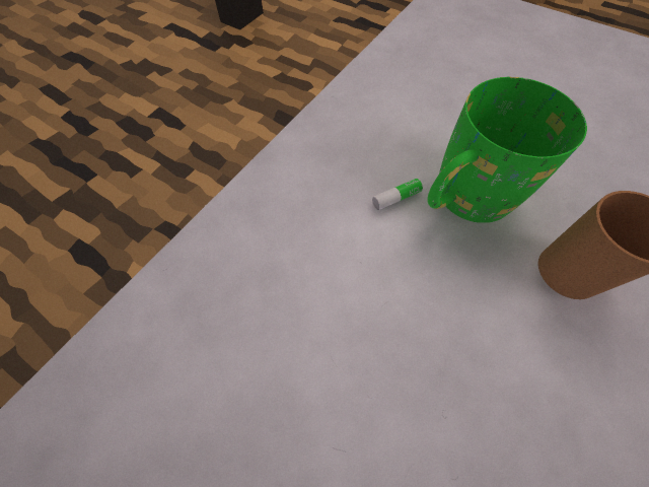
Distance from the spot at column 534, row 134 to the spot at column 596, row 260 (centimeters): 12.8
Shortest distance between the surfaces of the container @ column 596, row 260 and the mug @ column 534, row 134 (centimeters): 3.6
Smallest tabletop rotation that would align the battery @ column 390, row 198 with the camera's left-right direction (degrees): 27
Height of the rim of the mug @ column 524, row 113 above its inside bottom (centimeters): 9.1
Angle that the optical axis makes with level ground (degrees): 62
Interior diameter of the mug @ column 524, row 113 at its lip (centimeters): 8.7
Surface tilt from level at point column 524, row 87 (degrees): 90
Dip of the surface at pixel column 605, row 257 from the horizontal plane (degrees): 88
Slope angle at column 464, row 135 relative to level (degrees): 90
